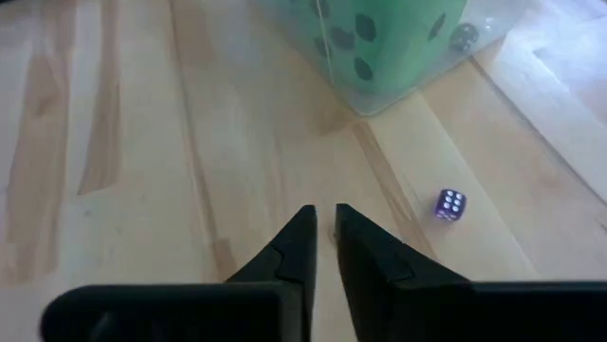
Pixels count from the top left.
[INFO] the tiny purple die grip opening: 1.4 cm
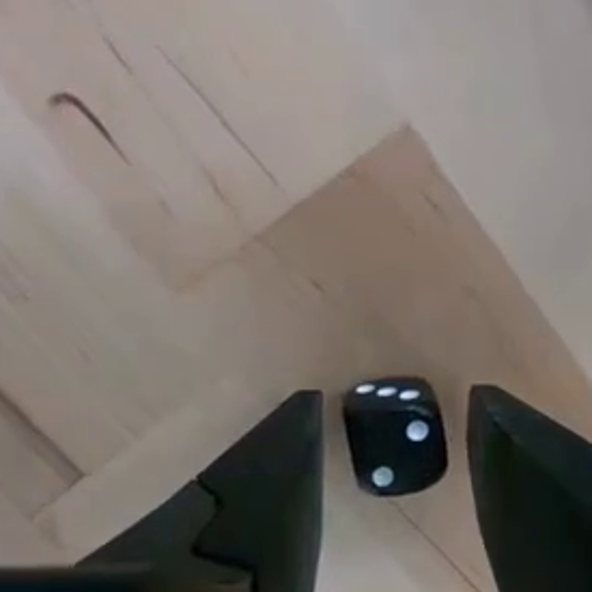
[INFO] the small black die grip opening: 1.4 cm
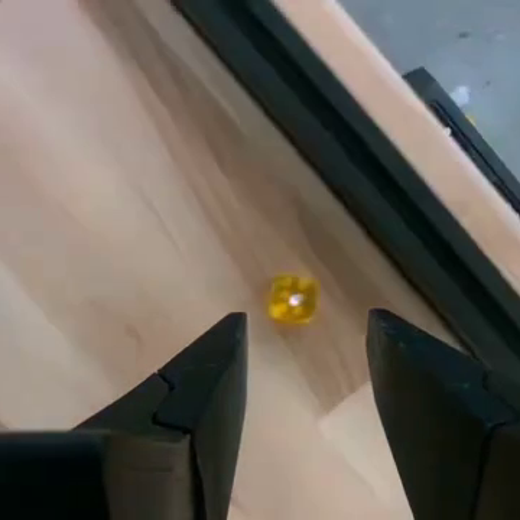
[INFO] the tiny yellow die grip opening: 1.6 cm
